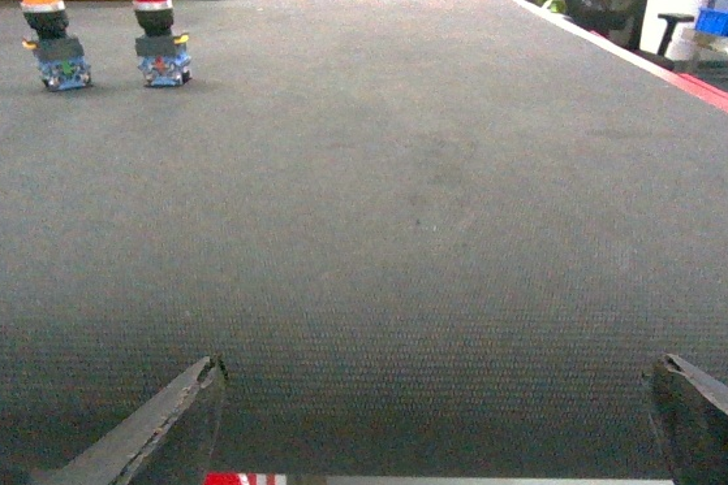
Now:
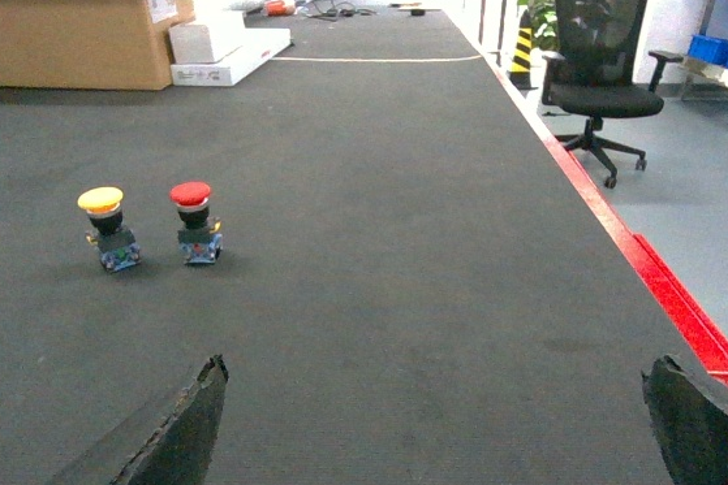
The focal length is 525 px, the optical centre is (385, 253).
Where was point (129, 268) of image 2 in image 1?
[77, 88]
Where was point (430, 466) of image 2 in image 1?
[447, 216]
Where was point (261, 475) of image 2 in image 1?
[214, 224]
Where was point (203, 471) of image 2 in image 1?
on the gripper
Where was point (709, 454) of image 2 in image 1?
on the gripper
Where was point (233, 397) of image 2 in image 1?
[187, 167]
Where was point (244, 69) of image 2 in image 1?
out of view
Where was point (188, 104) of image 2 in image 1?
hidden
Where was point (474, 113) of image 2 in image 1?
[483, 12]
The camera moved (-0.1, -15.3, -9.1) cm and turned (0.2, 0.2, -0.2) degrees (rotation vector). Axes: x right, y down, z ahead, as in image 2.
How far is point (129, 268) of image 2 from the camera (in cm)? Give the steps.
Match in image 1: (77, 88)
Lens distortion: small
With the camera's turn undone = (77, 88) rotated by (-0.2, -0.2, 0.2) degrees = (75, 89)
Disparity in y = 89 - 268 = -179 px
Pixels from centre = 89 - 253 = -164 px
Depth = (focal length * move down - pixels from centre * move ahead) / disparity = (525 * (-15.3) - (-164) * (-9.1)) / (-179) = (-8032.5 - 1492.4) / (-179) = -9524.9 / (-179) = 53.2 cm
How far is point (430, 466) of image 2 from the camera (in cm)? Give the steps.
Match in image 1: (447, 216)
Lens distortion: small
With the camera's turn undone = (447, 216) rotated by (-0.2, -0.2, 0.2) degrees = (445, 218)
Disparity in y = 218 - 466 = -248 px
Pixels from centre = 218 - 253 = -35 px
Depth = (focal length * move down - pixels from centre * move ahead) / disparity = (525 * (-15.3) - (-35) * (-9.1)) / (-248) = (-8032.5 - 318.5) / (-248) = -8351 / (-248) = 33.7 cm
